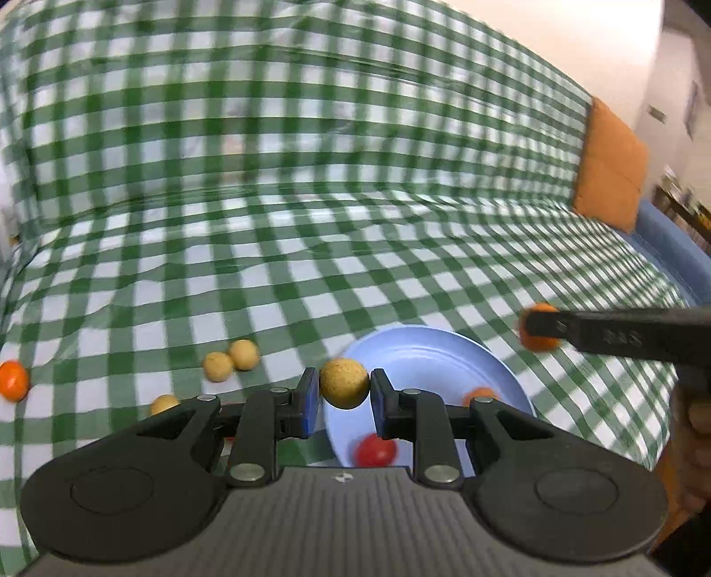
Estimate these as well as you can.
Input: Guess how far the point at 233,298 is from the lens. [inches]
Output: 13.2 inches
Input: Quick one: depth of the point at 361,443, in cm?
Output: 23.3 centimeters
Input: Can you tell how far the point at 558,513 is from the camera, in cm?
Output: 4.1 centimeters
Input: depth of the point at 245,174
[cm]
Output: 47.7 centimeters
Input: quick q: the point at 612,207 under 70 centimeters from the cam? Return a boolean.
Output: false
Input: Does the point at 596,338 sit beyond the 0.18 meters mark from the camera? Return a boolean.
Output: false
